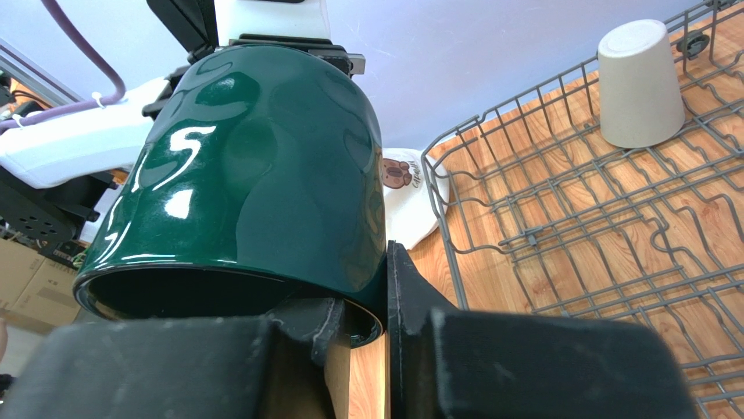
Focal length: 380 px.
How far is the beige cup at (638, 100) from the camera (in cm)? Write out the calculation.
Physical size ≈ 14.7 cm
Opposite edges: (623, 24), (648, 147)
Size in the image = √((648 - 623)² + (147 - 24)²) = 126 px
Distance = focal length × physical size / size in the image = 380 × 14.7 / 126 = 44.3 cm
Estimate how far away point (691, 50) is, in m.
0.472
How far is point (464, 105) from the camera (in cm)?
70.1
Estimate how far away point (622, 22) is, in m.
0.588
